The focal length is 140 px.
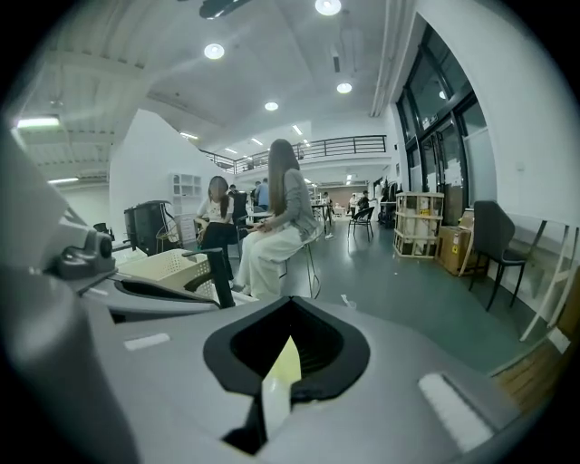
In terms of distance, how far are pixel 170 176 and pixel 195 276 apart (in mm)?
4227

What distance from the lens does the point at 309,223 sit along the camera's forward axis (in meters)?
1.023

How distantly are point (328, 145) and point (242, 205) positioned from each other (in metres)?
5.512

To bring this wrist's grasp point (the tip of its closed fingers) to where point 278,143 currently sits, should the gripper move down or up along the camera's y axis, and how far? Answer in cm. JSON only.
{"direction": "up", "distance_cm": 71.3}

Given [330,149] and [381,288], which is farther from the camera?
[330,149]

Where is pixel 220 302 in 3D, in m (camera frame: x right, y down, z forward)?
(-0.198, 0.201, 0.332)

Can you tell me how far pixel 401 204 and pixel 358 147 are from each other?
15.185 feet

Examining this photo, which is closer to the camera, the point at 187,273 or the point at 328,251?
the point at 187,273

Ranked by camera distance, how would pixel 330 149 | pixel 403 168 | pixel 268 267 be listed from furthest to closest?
pixel 330 149 > pixel 403 168 > pixel 268 267

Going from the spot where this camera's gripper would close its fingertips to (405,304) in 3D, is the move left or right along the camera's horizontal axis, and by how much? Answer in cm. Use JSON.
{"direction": "right", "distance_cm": 89.3}

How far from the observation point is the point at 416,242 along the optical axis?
4.951 feet

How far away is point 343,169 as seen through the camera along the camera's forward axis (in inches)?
219.50

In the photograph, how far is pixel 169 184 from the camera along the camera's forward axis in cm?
283.4

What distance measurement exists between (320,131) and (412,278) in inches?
257.17

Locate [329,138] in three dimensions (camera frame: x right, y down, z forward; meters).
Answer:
(1.661, -4.069, 5.289)

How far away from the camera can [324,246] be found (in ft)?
7.990

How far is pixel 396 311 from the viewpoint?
0.776 meters

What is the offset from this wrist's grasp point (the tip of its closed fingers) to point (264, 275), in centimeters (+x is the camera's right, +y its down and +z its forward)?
(-17.7, 24.6, 77.2)

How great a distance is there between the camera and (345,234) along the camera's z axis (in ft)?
10.407

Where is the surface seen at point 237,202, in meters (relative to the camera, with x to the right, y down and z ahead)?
(-0.708, -0.363, 1.713)

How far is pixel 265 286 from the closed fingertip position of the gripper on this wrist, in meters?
0.882

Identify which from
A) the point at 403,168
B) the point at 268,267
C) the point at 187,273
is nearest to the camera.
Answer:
the point at 187,273

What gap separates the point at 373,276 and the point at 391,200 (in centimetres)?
389.3

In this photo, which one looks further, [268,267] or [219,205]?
[219,205]

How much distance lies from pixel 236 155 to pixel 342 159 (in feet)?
19.284

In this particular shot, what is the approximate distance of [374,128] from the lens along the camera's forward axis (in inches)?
172.08

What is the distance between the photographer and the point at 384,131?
13.902 feet
